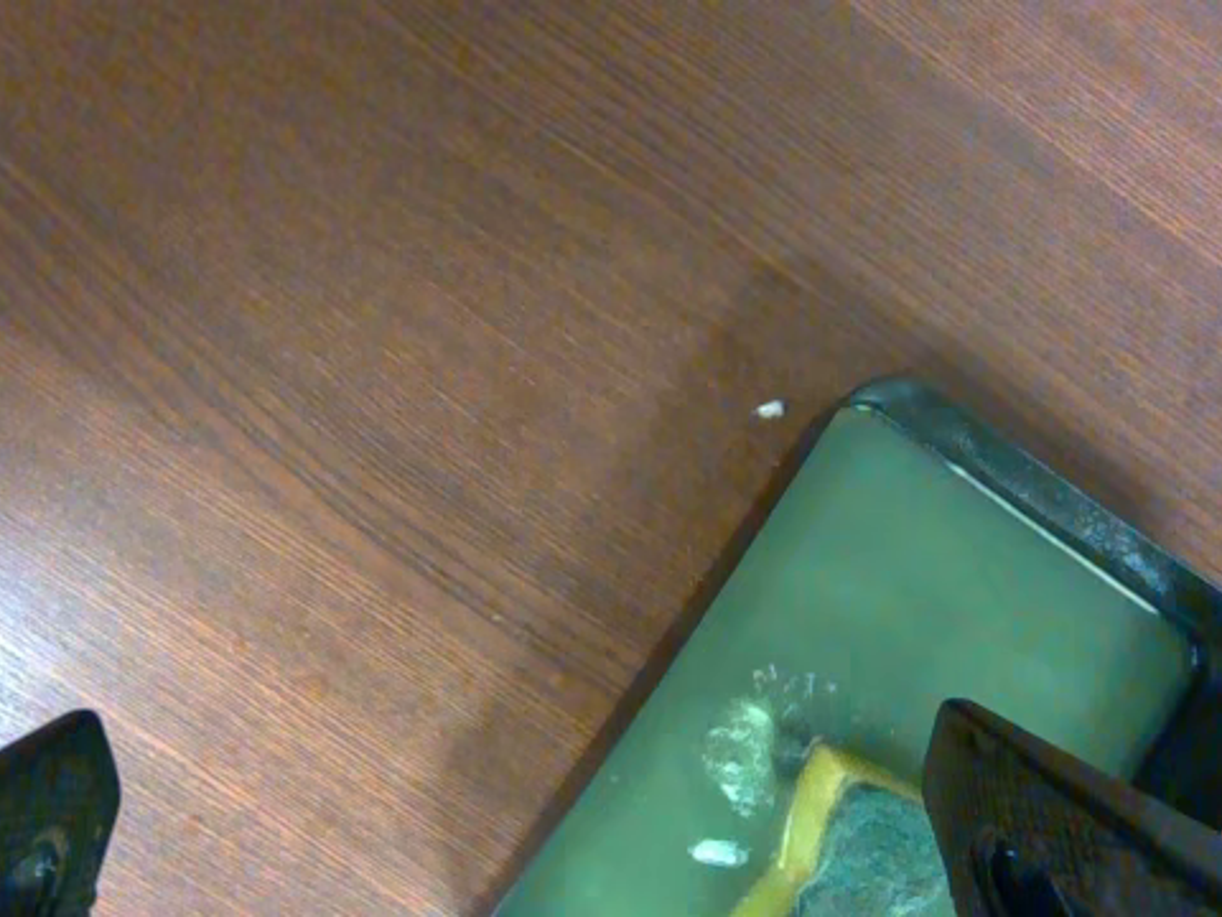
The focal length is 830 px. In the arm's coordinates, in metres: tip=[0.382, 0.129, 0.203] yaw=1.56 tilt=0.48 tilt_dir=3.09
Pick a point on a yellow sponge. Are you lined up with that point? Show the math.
Yellow sponge: at (833, 773)
Where the gripper would land: (511, 565)
Error right in the picture: about 0.115 m
Error up in the picture: about -0.071 m
Picture right, in the arm's axes = (cos(yaw), sin(yaw)) = (cos(1.56), sin(1.56)) = (0.011, 1.000)
Picture up, in the arm's axes = (-sin(yaw), cos(yaw)) = (-1.000, 0.011)
Move = error right * picture right + error up * picture up = 0.115 * (0.011, 1.000) + (-0.071) * (-1.000, 0.011) = (0.072, 0.114) m
Target = tip + move = (0.382, 0.129) + (0.072, 0.114) = (0.454, 0.243) m
Distance to move = sqrt(0.072^2 + 0.114^2) = 0.135 m
Lined up (within 0.02 m)? 0.135 >= 0.02, so no
